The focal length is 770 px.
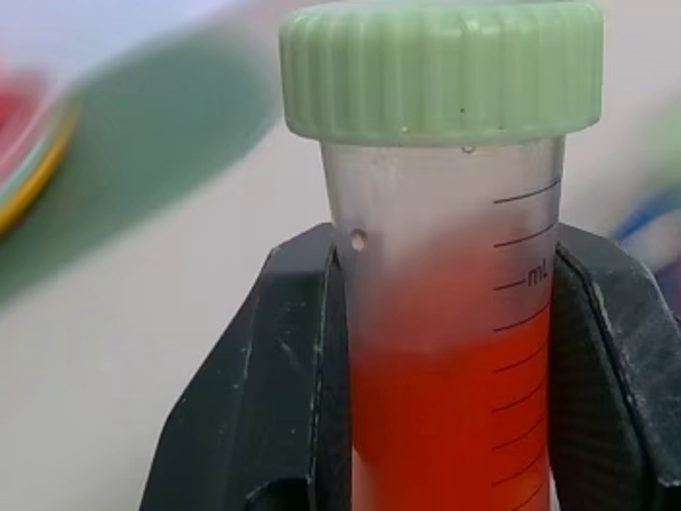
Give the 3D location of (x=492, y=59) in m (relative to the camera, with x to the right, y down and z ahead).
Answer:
(0.014, -0.018, 0.067)

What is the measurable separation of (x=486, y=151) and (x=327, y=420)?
29 mm

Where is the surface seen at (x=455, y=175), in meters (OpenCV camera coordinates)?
(0.011, -0.008, 0.072)

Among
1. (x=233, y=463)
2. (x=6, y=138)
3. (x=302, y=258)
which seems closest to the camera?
(x=233, y=463)

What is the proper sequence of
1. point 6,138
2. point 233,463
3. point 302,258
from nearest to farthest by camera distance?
point 233,463
point 302,258
point 6,138

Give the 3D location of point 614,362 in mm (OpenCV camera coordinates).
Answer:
(24, 9, 68)

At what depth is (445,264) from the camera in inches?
2.98

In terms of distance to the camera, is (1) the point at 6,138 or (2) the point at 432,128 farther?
(1) the point at 6,138

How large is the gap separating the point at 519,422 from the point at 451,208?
26 mm

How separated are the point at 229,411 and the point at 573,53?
0.045 metres

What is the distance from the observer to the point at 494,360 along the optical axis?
0.079 metres

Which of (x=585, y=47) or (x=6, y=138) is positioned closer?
(x=585, y=47)

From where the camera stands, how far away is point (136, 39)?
623mm

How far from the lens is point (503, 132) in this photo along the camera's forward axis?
0.228 ft

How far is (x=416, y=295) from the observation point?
78mm

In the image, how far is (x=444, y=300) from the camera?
77mm

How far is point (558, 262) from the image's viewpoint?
82 millimetres

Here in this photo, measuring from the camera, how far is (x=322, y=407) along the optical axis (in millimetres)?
67

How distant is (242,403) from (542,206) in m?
0.035

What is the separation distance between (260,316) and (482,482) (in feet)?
0.103

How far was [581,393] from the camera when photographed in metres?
0.074

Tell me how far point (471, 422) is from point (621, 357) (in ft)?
0.065
